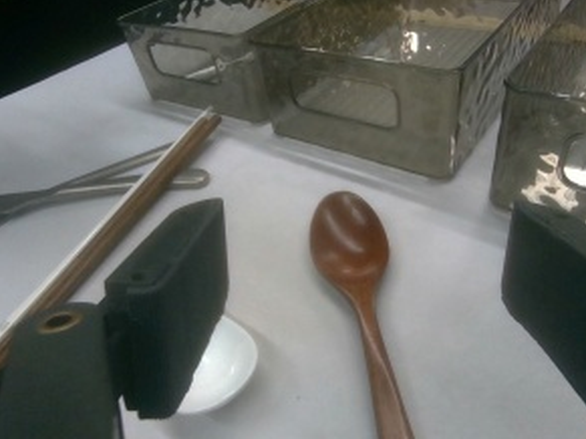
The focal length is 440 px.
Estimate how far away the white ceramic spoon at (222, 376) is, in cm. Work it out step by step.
Real span ≈ 3.7 cm
Edges: (206, 411), (244, 329)
Span in pixels = √((244 − 206)² + (411 − 329)²) = 90 px
Distance from the camera = focal length × real span ÷ span in pixels = 440 × 3.7 ÷ 90 = 18.1 cm
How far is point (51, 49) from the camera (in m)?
0.588
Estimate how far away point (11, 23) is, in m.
0.548
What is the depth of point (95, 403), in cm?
4.8
